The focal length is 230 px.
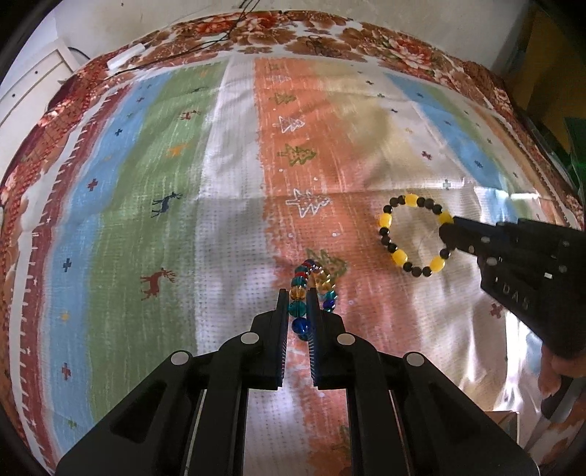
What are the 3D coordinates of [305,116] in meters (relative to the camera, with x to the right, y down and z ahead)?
(0.011, -0.172, 0.276)

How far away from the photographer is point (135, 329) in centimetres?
13.7

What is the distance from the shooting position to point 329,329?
8.6 cm

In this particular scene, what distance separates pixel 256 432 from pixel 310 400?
48 mm

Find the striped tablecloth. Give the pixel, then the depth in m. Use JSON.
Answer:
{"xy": [146, 182], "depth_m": 0.200}

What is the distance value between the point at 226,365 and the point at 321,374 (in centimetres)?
3.1

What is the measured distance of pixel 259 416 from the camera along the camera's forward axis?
0.122m

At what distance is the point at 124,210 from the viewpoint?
183 mm

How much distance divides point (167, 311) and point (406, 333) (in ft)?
0.640

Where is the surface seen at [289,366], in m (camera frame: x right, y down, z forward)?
(-0.005, 0.089, 0.144)

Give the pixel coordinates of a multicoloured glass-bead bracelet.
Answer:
(298,293)

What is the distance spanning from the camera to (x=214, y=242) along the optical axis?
0.592 ft

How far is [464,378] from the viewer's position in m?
0.141

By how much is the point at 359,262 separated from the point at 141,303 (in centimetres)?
19.0

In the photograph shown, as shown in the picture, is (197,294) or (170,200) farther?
(170,200)

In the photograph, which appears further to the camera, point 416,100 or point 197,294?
point 416,100

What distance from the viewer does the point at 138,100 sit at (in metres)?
0.284

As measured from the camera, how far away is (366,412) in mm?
44

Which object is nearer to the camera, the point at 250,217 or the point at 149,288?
the point at 149,288
